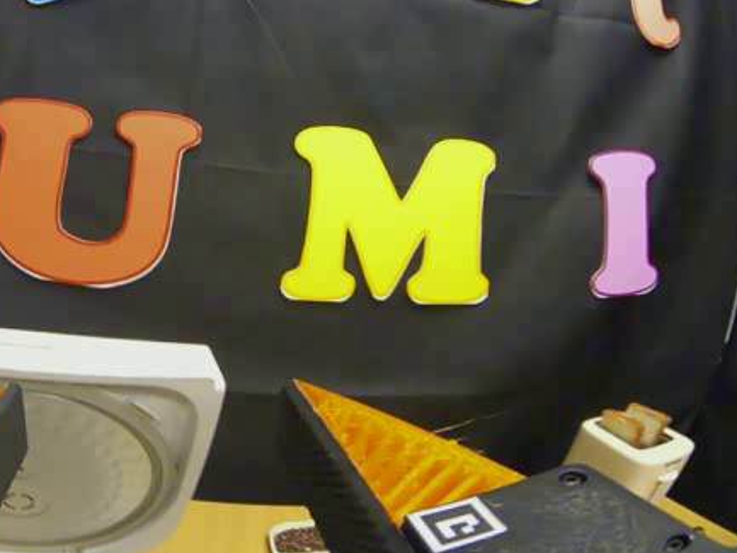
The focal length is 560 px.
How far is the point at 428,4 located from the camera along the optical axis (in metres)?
0.821

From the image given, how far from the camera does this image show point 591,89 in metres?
0.936

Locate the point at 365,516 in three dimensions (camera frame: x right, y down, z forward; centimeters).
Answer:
(0.4, 5.5, 10.1)

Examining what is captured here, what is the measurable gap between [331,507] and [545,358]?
35.53 inches

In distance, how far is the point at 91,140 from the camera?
0.685 metres

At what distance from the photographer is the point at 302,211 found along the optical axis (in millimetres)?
805

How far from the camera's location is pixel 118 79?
688 millimetres

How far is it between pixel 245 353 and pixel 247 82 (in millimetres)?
466

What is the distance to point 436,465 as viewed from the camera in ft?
0.392

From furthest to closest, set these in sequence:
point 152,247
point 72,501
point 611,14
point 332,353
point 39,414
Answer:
point 611,14
point 332,353
point 152,247
point 72,501
point 39,414

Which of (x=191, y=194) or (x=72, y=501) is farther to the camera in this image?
(x=191, y=194)

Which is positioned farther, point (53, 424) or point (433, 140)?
point (433, 140)

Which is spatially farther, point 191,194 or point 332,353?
point 332,353

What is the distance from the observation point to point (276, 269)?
0.800 meters

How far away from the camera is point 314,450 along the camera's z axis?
13.5 cm

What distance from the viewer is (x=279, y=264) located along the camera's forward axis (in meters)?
0.801

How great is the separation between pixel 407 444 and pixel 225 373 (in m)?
0.699

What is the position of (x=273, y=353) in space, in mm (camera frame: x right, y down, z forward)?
(-136, 132, 809)

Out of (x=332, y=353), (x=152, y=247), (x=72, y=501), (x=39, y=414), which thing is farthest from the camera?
(x=332, y=353)

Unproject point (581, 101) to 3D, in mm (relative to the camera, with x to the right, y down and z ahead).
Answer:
(426, -332, 932)

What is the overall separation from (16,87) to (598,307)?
109.0 cm

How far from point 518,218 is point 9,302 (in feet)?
2.711

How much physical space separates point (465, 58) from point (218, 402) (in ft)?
2.587
